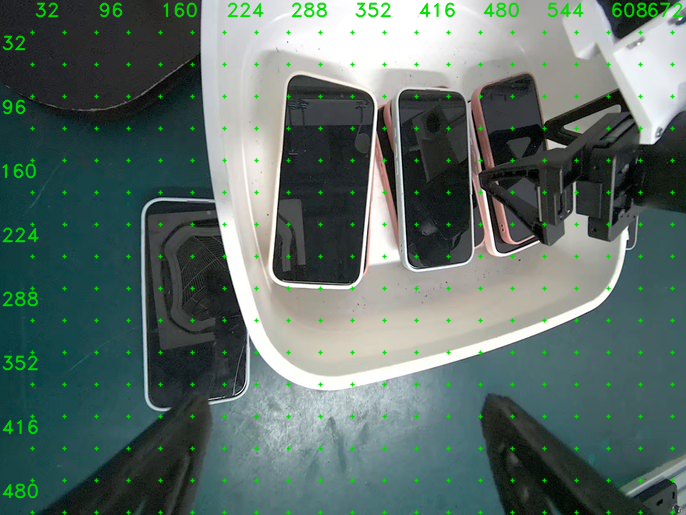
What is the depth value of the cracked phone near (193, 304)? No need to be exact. Around 226 mm.
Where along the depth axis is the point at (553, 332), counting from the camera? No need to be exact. Around 358 mm.
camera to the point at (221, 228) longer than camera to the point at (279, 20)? No.
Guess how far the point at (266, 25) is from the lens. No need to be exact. Around 218 mm.
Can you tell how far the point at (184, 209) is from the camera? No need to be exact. Around 221 mm.
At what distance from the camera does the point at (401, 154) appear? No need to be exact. Around 240 mm.
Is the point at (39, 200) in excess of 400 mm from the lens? No.
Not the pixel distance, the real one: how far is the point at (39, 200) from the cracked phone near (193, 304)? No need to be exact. Around 118 mm.
